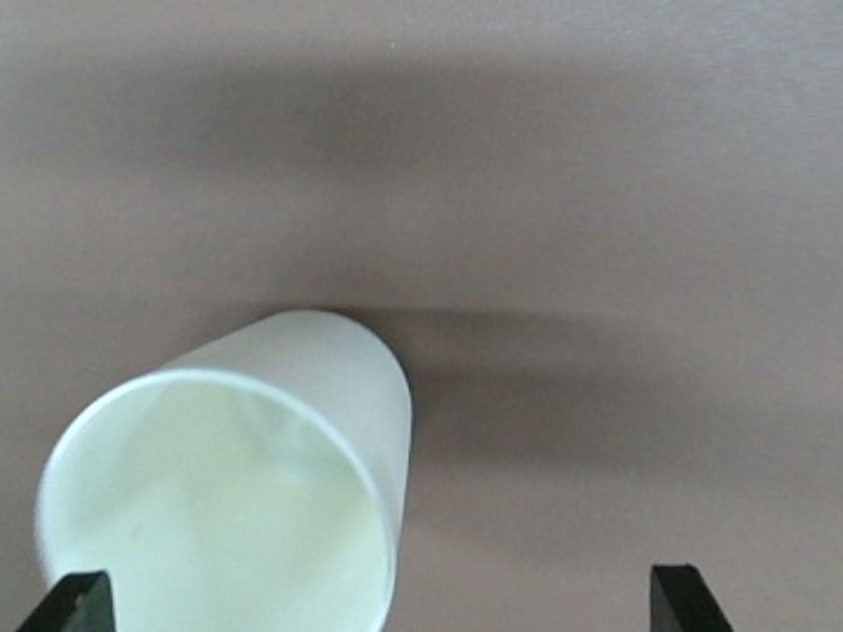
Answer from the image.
whats the distance gripper tips -> the cup seen at (266,557)
(Unit: centimeters) Format: JSON
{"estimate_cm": 6.2}
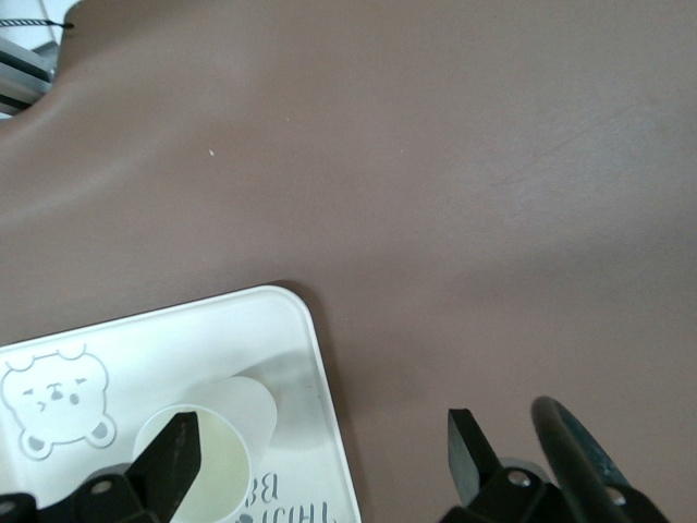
whats the distance gripper tips -> the tray seen at (81,389)
(Unit: centimeters) Format: JSON
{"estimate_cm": 29.1}
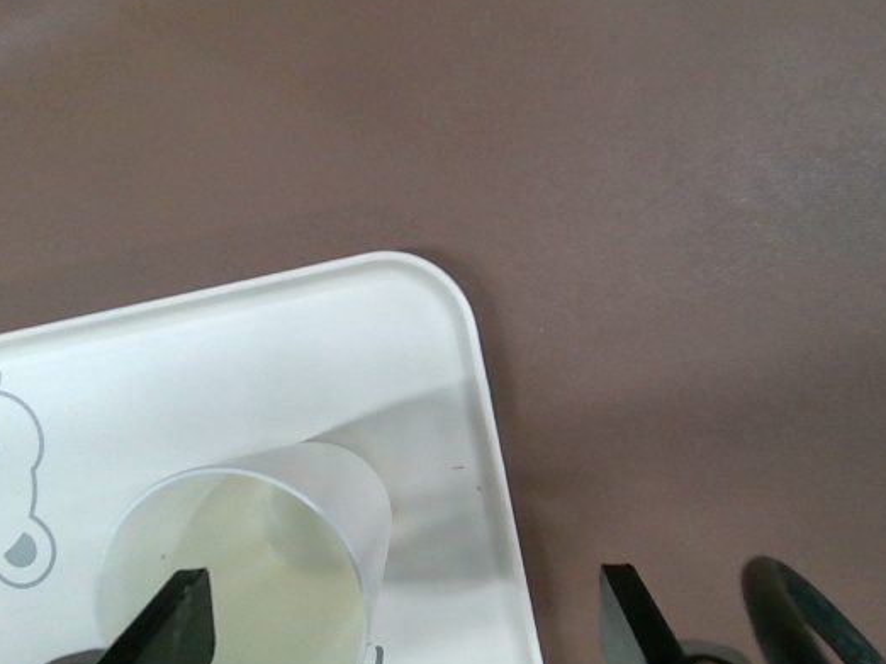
whats the distance gripper tips -> the tray seen at (50,423)
(Unit: centimeters) Format: JSON
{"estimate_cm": 18.6}
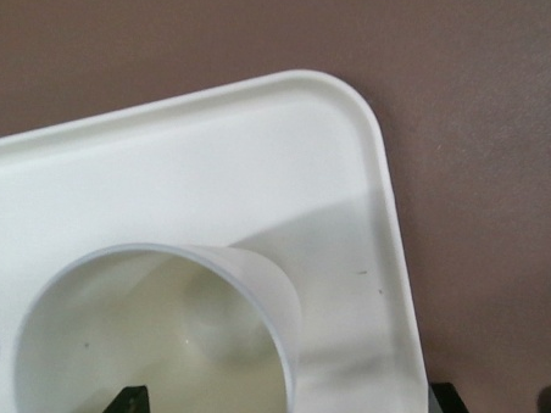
whats the distance gripper tips -> the cup seen at (196,324)
(Unit: centimeters) Format: JSON
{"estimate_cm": 5.8}
